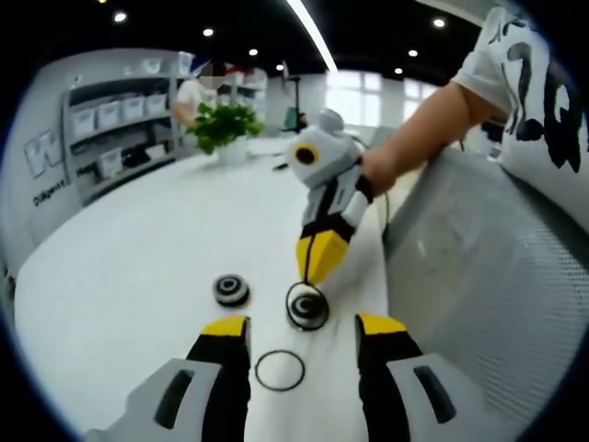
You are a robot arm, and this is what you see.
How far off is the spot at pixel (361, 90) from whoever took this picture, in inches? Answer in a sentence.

Relative to the camera, the spot at pixel (361, 90) sits at a depth of 145.1 inches.

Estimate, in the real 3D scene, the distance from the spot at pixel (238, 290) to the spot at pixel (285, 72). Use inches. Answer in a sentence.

The real-world distance between the spot at pixel (238, 290) and the spot at pixel (285, 72) is approximately 89.6 inches.

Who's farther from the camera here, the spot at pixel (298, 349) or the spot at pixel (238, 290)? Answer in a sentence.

Of the pair the spot at pixel (298, 349) and the spot at pixel (238, 290), the one farther out is the spot at pixel (238, 290).

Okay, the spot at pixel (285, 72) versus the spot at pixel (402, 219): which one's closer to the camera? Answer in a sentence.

In the comparison between the spot at pixel (285, 72) and the spot at pixel (402, 219), the closer to the camera is the spot at pixel (402, 219).

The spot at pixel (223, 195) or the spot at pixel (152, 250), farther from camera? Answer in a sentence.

Between the spot at pixel (152, 250) and the spot at pixel (223, 195), the one that lies farther from the camera is the spot at pixel (223, 195).

